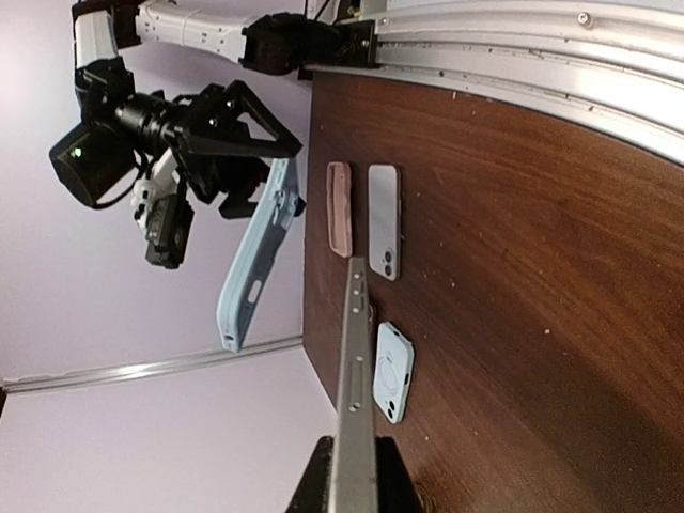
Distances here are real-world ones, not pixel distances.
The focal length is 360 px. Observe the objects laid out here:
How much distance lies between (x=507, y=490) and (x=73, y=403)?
3.367 ft

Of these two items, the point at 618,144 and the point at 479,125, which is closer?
the point at 618,144

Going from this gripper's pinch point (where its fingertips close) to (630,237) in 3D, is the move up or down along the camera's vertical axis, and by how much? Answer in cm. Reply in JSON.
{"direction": "up", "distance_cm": 7.2}

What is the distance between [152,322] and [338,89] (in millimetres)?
709

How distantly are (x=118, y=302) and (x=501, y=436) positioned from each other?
0.847 m

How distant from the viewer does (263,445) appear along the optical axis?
0.741 meters

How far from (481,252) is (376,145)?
0.729ft

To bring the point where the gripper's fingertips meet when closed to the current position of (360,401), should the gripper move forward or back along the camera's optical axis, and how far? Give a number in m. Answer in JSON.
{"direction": "back", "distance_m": 0.019}

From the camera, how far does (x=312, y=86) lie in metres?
0.633

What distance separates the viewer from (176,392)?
0.835m

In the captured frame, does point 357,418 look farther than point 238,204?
No

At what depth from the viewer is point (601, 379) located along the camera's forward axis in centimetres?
21.1

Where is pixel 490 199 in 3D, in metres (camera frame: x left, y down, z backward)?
(-0.121, -0.060, -0.296)

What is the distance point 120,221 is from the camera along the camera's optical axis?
66.3 centimetres

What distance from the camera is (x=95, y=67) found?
0.256 m

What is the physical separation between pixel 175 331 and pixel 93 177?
71.2cm

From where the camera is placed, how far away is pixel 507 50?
0.239 meters

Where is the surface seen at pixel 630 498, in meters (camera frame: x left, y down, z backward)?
(-0.211, 0.175, -0.178)

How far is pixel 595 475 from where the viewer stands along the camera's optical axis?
21.0 centimetres

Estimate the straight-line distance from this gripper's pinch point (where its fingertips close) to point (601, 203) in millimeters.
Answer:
218

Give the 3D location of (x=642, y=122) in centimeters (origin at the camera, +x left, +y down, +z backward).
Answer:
(-17.7, -8.8, -15.8)

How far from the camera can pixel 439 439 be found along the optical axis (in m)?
0.417

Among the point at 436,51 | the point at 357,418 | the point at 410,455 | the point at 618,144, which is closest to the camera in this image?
the point at 357,418

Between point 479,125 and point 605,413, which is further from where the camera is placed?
point 479,125

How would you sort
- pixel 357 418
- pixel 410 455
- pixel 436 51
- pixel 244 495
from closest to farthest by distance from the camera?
pixel 357 418
pixel 436 51
pixel 410 455
pixel 244 495

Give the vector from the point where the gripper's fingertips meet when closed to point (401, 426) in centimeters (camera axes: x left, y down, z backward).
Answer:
(-7.4, 19.0, -41.7)

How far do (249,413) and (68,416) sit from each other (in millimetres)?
512
